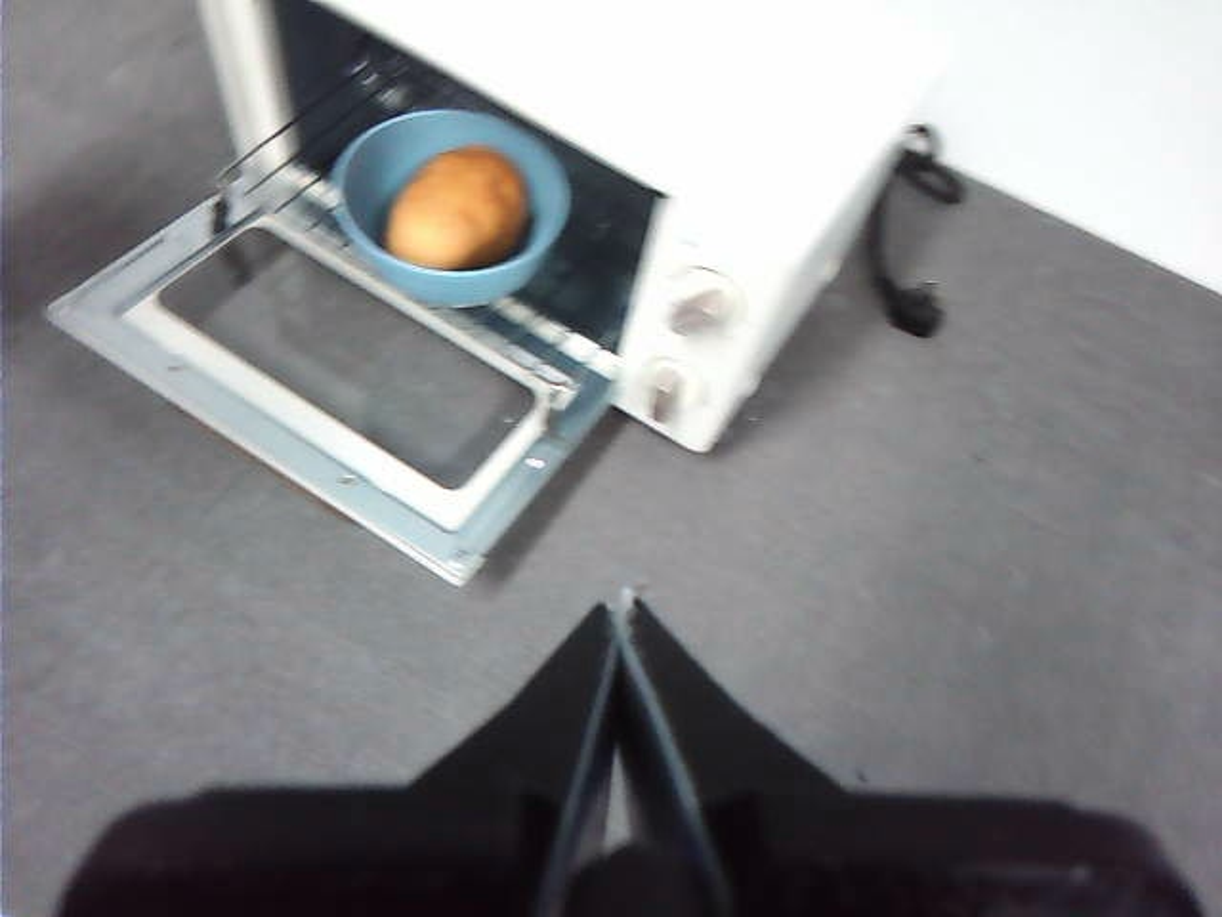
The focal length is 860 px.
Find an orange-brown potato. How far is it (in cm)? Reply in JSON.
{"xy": [461, 209], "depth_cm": 44.3}
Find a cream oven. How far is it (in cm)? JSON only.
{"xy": [711, 144], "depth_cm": 40.5}
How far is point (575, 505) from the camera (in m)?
0.531
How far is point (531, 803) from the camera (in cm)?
6.3
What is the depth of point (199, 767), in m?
0.422
